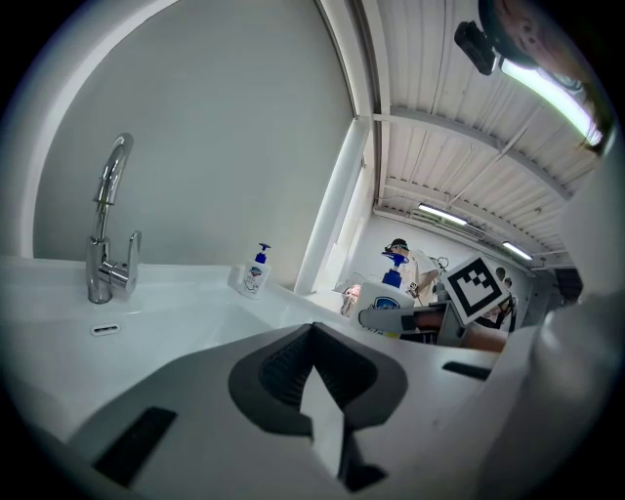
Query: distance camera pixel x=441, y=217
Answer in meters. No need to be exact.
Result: Approx. 3.09 metres
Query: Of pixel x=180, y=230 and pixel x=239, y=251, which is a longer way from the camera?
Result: Pixel x=239, y=251
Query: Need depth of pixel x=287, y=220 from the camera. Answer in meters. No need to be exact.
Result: Approx. 0.98 metres
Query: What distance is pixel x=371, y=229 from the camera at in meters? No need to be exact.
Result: Approx. 3.75 metres
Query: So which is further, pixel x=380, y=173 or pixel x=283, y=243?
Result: Pixel x=380, y=173
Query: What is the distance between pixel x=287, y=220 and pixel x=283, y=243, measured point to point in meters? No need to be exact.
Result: Approx. 0.17 metres
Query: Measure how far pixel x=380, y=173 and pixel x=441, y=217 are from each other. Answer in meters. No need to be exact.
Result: Approx. 2.23 metres
